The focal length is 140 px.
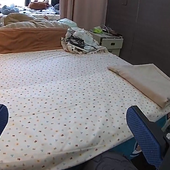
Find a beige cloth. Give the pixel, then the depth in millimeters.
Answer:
(148, 80), 661 millimeters

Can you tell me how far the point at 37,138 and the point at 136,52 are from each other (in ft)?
5.73

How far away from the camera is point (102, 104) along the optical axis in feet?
1.72

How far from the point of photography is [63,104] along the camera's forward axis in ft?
1.66

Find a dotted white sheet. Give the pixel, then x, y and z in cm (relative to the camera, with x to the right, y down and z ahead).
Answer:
(39, 88), at (-18.5, 1.9, 56.1)

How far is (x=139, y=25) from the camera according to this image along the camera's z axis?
165.9cm

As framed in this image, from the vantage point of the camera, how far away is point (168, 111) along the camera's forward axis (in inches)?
21.58

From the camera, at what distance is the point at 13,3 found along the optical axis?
1965 mm

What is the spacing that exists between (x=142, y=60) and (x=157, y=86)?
1232 millimetres

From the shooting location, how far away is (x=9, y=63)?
0.73 m

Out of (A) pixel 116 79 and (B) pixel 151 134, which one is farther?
(A) pixel 116 79

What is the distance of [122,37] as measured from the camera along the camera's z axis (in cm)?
194.7

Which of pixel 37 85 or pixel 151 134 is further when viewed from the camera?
pixel 37 85

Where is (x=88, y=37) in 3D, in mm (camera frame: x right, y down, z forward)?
(35, -400, 1164)

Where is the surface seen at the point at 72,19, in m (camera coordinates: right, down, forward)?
(-0.155, -0.902, 1.849)

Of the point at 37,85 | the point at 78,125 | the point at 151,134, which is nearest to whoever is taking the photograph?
the point at 151,134

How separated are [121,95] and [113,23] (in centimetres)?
176.1

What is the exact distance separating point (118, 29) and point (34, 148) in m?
2.02

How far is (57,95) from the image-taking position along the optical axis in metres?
0.54
